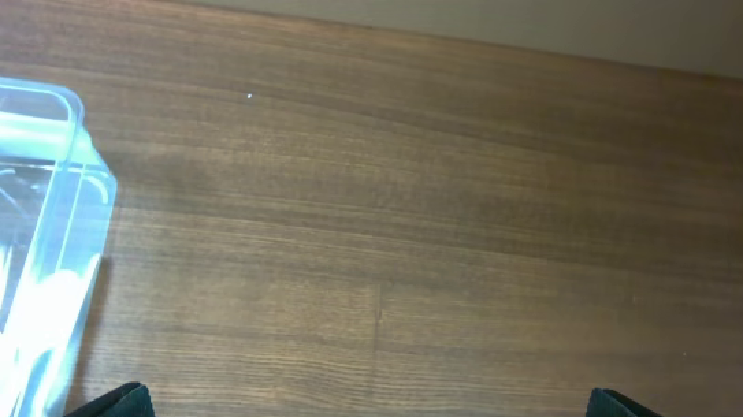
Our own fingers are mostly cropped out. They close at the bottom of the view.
the depth at the container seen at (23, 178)?
Answer:
approx. 363 millimetres
can u tell if the container is left or right of gripper
Answer:
left
